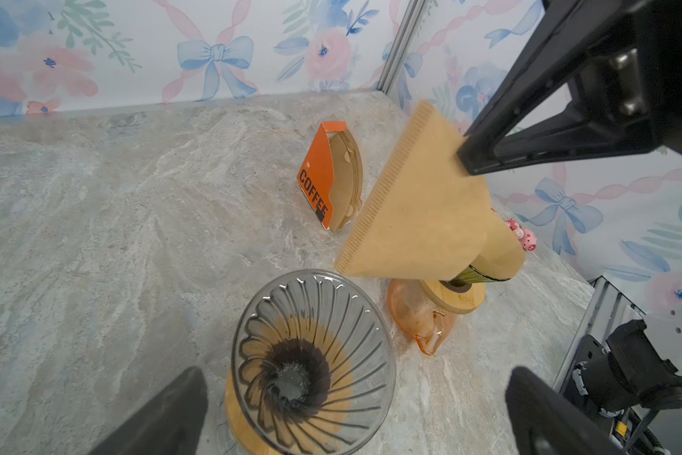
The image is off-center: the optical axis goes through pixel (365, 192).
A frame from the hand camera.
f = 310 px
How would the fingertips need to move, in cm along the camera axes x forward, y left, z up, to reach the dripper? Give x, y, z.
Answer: (17.0, 3.8, -7.4)
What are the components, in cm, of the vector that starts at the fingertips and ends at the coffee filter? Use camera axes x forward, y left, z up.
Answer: (8.3, -3.7, 4.4)
